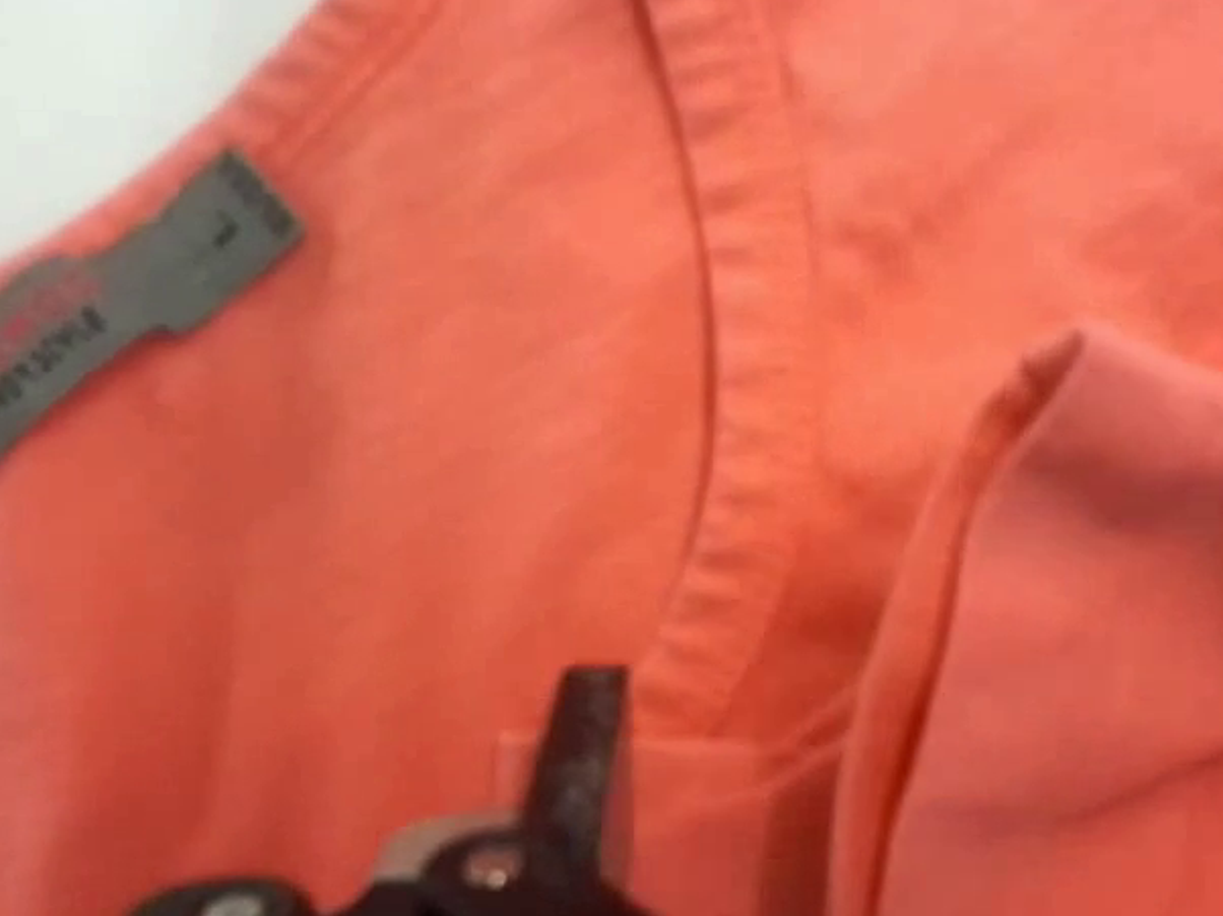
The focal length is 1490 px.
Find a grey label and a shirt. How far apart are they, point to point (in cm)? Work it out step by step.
Grey label: pixel (74, 366), depth: about 17.2 cm
Shirt: pixel (1159, 90), depth: about 17.0 cm
Gap across the image: about 12.8 cm
Depth gap = 17.2 - 17.0 = 0.2 cm
Total distance = sqrt(gap across the image^2 + depth gap^2) = sqrt(12.8^2 + 0.2^2) = 12.8 cm
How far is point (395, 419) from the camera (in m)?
0.176
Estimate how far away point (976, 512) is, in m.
0.152
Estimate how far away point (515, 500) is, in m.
0.177
